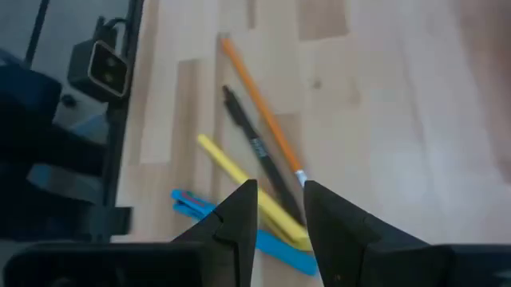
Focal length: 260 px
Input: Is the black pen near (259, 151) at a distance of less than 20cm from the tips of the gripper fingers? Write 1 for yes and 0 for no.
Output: 1
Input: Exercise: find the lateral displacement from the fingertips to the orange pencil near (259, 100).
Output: left by 0.8cm
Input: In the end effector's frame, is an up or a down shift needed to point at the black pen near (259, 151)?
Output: down
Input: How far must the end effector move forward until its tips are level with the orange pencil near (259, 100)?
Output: 14.6cm
